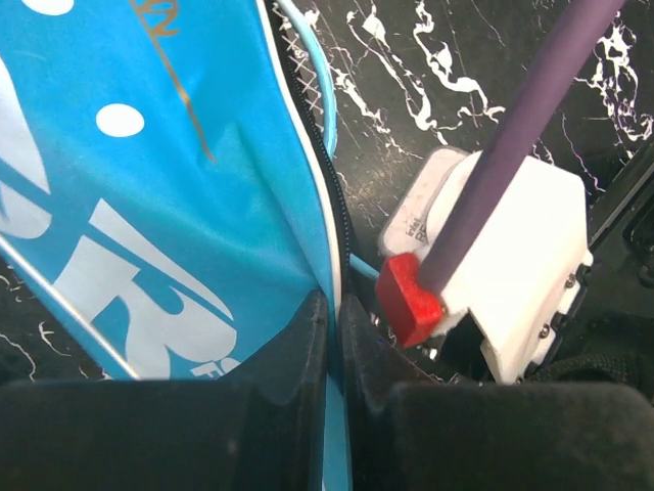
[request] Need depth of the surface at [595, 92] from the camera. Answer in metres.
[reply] Estimated at 0.394m.
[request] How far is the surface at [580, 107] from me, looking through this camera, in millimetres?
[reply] Its depth is about 391mm.
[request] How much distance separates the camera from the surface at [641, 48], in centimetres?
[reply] The surface at [641, 48] sits about 40.4cm away.
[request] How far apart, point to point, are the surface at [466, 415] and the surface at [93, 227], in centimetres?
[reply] Approximately 17.7cm.
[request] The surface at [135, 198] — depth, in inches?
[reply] I'd estimate 6.8in.
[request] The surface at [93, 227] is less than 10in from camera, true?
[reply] Yes.
